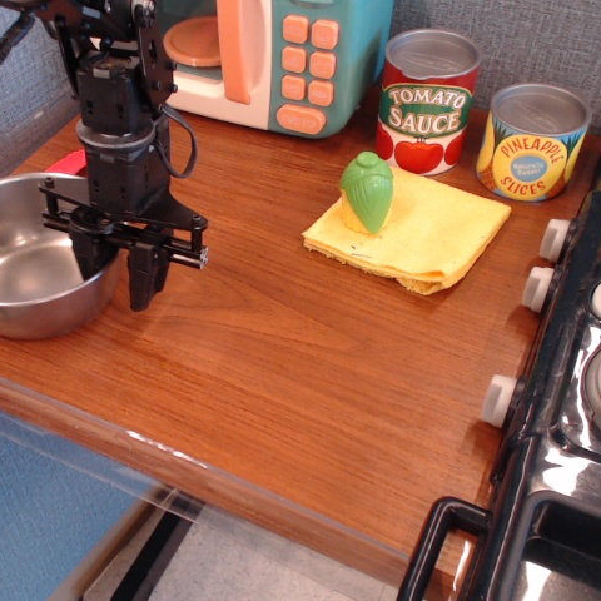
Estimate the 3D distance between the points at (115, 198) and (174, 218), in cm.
3.3
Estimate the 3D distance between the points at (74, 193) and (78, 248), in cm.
3.1
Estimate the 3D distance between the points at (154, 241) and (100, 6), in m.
0.135
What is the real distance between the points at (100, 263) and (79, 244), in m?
0.021
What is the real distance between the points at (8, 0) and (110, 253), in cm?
19.6
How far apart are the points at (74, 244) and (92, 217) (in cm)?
1.9
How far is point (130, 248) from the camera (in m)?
0.418
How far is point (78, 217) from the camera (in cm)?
43.1
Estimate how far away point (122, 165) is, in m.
0.392
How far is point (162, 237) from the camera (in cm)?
42.0
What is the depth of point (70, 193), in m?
0.424
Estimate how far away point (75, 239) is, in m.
0.430
